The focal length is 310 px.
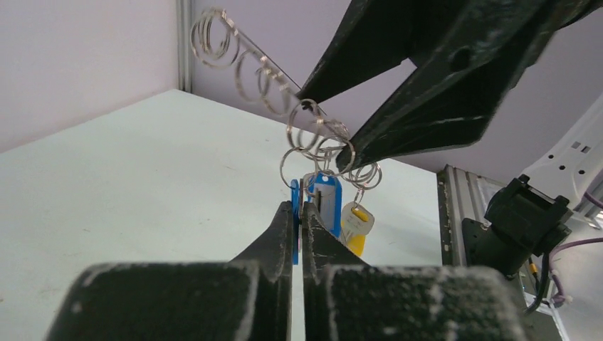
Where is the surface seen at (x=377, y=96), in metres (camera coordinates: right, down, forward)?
(0.177, -0.172, 0.710)

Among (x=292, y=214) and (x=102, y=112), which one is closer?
(x=292, y=214)

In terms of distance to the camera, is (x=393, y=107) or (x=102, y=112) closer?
(x=393, y=107)

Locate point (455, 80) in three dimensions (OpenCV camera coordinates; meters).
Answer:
(0.064, -0.037, 0.126)

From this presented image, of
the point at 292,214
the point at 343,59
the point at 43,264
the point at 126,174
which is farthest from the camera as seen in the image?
the point at 126,174

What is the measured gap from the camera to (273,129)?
72.7 cm

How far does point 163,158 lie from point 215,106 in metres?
0.265

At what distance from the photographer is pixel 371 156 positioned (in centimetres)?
16.3

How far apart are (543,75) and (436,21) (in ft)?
1.944

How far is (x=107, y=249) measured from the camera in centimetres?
37.6

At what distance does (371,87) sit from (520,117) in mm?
316

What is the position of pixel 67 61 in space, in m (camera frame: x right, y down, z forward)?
(-0.414, -0.193, 0.540)

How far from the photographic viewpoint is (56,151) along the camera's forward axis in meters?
0.511

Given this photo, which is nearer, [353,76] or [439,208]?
[353,76]

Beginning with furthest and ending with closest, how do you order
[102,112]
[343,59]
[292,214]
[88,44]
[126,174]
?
[102,112], [88,44], [126,174], [343,59], [292,214]

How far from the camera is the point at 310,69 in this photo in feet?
2.409

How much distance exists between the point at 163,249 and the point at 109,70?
1.444ft

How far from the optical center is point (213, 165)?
0.564 m

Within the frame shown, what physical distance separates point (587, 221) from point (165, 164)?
852mm

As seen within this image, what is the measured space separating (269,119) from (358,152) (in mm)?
637

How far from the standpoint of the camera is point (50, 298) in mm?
314

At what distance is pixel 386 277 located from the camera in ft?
0.111

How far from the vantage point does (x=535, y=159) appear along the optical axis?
66.4 cm
